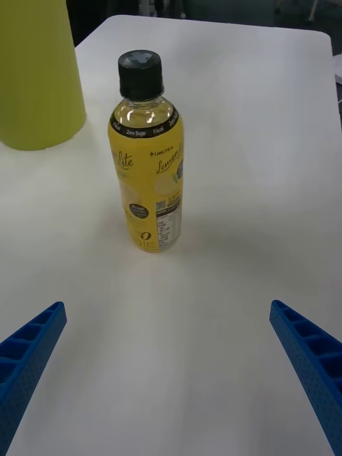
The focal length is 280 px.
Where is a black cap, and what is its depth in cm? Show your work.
Pixel: (139, 75)
Opposite edges: (139, 49), (142, 101)
Size in the image = sqrt((142 - 139)^2 + (101 - 49)^2) = 52 px
Real size: about 3.6 cm
Distance from the camera = focal length * real size / size in the image = 280 * 3.6 / 52 = 19.4 cm
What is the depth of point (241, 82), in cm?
57.5
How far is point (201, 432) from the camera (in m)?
0.233
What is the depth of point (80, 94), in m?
0.458
